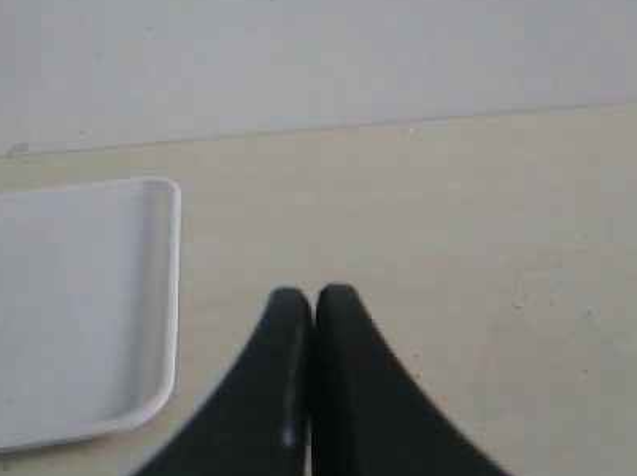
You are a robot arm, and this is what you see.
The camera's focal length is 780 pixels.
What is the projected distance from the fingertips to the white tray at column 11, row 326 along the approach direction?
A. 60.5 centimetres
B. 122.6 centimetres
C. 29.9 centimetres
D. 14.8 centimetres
C
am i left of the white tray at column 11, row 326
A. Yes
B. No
B
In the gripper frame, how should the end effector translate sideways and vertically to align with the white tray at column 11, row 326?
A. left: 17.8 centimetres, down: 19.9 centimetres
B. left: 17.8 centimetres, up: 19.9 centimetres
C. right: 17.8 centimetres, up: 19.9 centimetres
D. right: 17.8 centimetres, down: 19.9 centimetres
A
